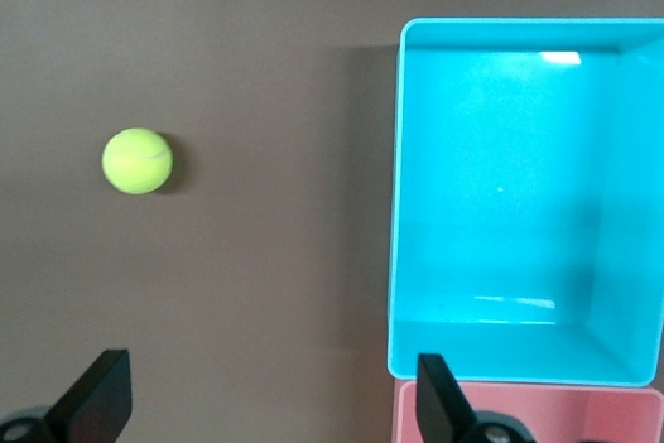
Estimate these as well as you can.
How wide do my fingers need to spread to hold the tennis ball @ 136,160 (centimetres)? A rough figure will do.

7

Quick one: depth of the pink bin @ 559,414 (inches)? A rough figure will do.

22

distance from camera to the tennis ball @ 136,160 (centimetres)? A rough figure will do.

48

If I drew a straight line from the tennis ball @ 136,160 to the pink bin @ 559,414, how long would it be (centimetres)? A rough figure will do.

54

